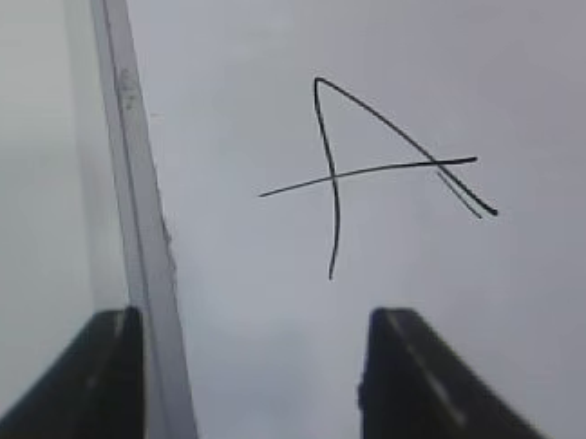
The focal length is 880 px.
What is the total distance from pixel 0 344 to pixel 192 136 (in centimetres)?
10.4

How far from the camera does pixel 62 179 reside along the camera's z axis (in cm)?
34.4

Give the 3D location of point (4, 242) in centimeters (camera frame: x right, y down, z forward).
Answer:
(-10.8, 0.9, 33.1)

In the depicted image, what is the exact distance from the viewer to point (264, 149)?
0.341m

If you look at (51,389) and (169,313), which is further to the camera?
(169,313)

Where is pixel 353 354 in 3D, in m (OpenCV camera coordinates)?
(0.020, 0.044, 0.296)

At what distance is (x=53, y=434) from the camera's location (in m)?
0.084

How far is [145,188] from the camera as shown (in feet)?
1.101

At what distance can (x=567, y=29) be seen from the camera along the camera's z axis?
36.7 cm

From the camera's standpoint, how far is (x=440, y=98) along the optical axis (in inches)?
13.81

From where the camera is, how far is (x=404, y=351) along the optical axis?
0.343 ft

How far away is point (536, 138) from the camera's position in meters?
0.339

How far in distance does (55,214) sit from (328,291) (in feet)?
0.361

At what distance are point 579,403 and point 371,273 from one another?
76mm

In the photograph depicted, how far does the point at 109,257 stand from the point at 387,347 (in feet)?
0.756

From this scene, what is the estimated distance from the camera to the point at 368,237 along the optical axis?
12.56 inches

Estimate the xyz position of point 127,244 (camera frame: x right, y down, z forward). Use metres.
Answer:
(-0.061, 0.009, 0.325)

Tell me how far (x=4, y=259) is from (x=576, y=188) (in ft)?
0.689

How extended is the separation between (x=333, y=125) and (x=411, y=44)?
53 millimetres
